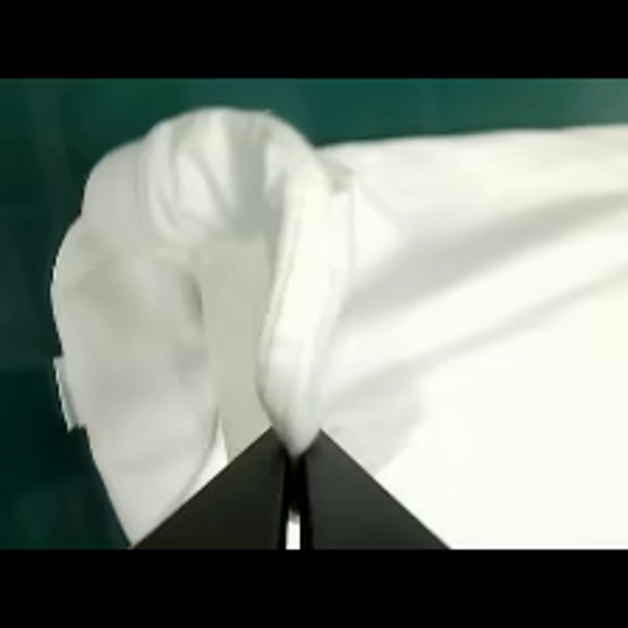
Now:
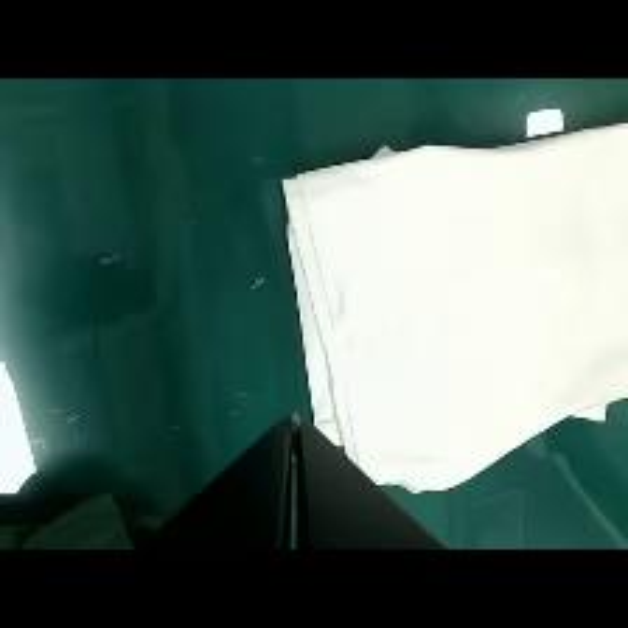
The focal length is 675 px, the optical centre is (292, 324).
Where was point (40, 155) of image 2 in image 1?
out of view
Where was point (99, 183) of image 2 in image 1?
out of view
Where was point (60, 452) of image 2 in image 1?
out of view
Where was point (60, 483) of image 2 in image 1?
out of view
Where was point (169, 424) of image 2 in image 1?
out of view
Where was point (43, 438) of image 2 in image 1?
out of view
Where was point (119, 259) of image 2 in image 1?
out of view
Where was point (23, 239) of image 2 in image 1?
out of view
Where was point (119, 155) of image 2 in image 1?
out of view
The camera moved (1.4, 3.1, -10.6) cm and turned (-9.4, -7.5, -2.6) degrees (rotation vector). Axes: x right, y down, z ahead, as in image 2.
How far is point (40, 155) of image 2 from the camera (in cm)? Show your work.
In image 1: out of view, so can't triangulate
Depth by eye ≈ 31.0 cm
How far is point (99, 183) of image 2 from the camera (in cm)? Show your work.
In image 1: out of view, so can't triangulate
Depth by eye ≈ 32.0 cm
